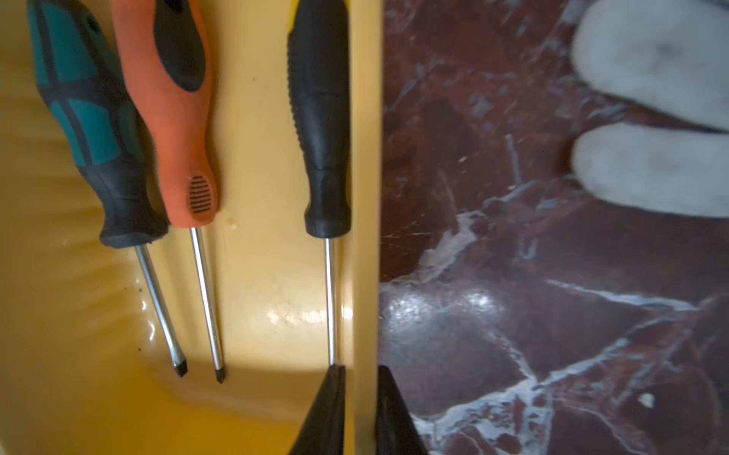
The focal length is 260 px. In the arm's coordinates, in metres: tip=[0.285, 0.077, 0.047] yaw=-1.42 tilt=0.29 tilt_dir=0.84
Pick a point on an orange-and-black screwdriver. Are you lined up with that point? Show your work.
Orange-and-black screwdriver: at (160, 27)
Where the gripper would land: (373, 310)
Offset right in the image ≈ -0.079 m
Offset up in the image ≈ 0.118 m
Image right, in the arm's axes = (cos(yaw), sin(yaw)) = (cos(-1.42), sin(-1.42)) = (0.150, -0.989)
Image up, in the arm's axes = (-sin(yaw), cos(yaw)) = (0.989, 0.150)
Move = offset right × image right + offset up × image up = -0.079 × (0.150, -0.989) + 0.118 × (0.989, 0.150) = (0.105, 0.096) m
Goal = tip + move = (0.285, 0.077) + (0.105, 0.096) = (0.390, 0.173) m
Distance to move = √(0.105² + 0.096²) = 0.142 m
Lined up (within 0.02 m)? 0.142 ≥ 0.02, so no
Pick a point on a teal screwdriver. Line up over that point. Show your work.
Teal screwdriver: at (79, 82)
Where the gripper would land: (373, 310)
Offset right in the image ≈ -0.116 m
Offset up in the image ≈ 0.101 m
Image right, in the arm's axes = (cos(yaw), sin(yaw)) = (cos(-1.42), sin(-1.42)) = (0.150, -0.989)
Image up, in the arm's axes = (-sin(yaw), cos(yaw)) = (0.989, 0.150)
Move = offset right × image right + offset up × image up = -0.116 × (0.150, -0.989) + 0.101 × (0.989, 0.150) = (0.082, 0.130) m
Goal = tip + move = (0.285, 0.077) + (0.082, 0.130) = (0.367, 0.207) m
Distance to move = √(0.082² + 0.130²) = 0.154 m
Lined up before moving (within 0.02 m)? 0.154 ≥ 0.02, so no
